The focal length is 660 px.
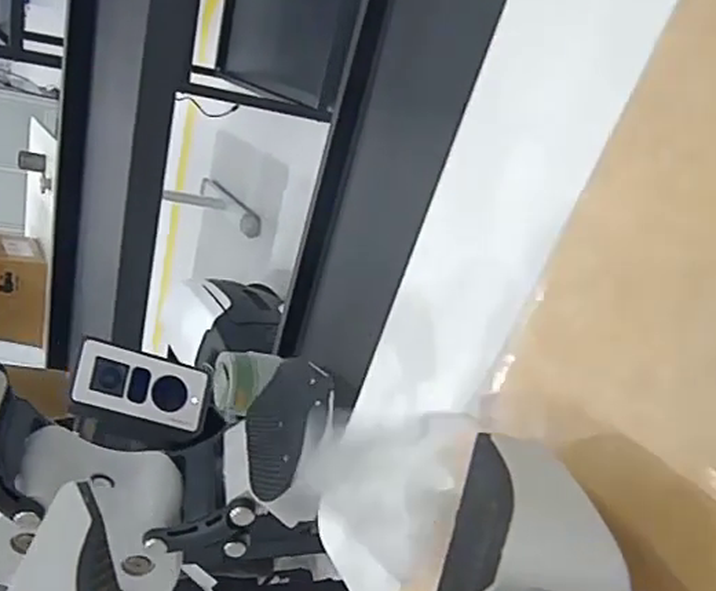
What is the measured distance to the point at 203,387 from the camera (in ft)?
1.010

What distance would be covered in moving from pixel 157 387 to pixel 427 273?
7.63 inches

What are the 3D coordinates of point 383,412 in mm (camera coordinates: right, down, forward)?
(14, 83, 456)

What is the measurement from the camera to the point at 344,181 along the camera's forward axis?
92.5 cm

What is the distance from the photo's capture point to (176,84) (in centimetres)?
45.9

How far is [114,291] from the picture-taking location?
51.0 centimetres

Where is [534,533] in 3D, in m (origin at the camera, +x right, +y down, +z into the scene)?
(0.022, 0.031, 0.084)

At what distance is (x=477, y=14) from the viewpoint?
73.9 centimetres

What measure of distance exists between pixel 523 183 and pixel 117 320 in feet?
1.032

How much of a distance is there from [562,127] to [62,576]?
1.068 feet

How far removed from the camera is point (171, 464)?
0.762 ft

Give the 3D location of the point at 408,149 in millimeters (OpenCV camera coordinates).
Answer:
(50, -158, 822)

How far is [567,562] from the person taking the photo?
0.268 feet

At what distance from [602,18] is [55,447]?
1.001 feet

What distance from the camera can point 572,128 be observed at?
0.350 metres

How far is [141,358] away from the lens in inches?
11.90
